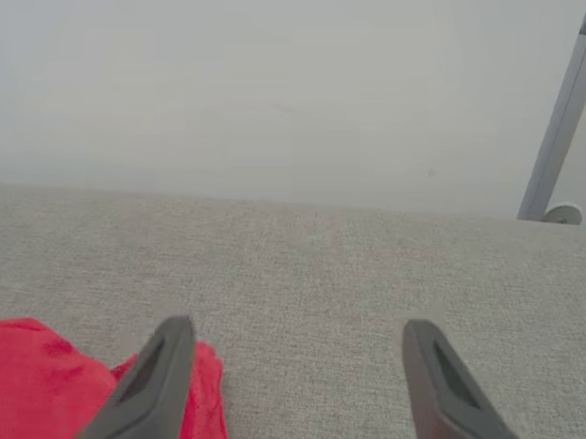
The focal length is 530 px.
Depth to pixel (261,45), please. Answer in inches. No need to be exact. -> about 19 inches
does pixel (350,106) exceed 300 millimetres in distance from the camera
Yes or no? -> yes
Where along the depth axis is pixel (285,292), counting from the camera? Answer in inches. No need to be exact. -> about 11 inches
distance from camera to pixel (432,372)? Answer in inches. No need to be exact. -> about 4 inches
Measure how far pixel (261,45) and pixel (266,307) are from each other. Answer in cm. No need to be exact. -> about 29 centimetres
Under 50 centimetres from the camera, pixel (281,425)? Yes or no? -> yes
